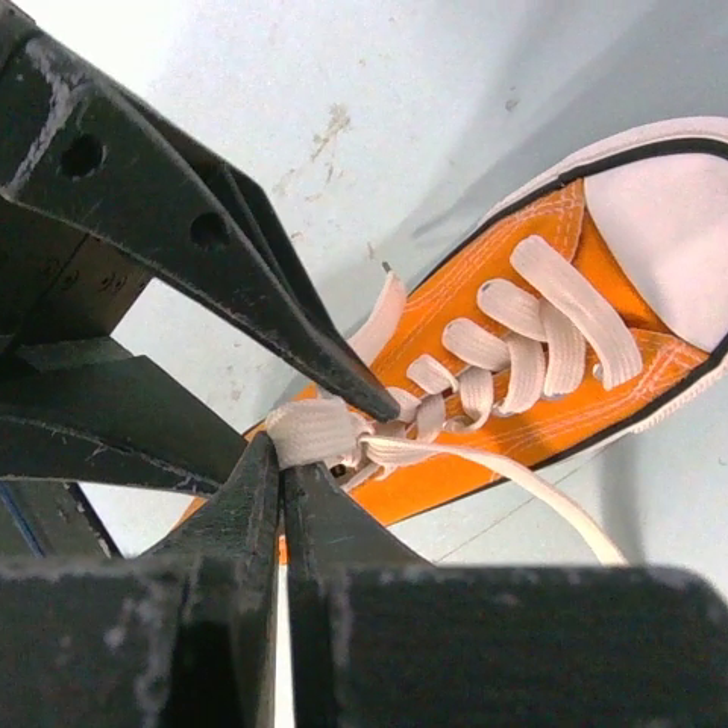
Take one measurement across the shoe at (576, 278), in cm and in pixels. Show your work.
Real size ≈ 14.9 cm
Opposite edges: (434, 506), (676, 120)
Apparent size = √((676 − 434)² + (506 − 120)²) = 456 px
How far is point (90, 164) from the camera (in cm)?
10.3
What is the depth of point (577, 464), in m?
0.250
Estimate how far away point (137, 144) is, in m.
0.105
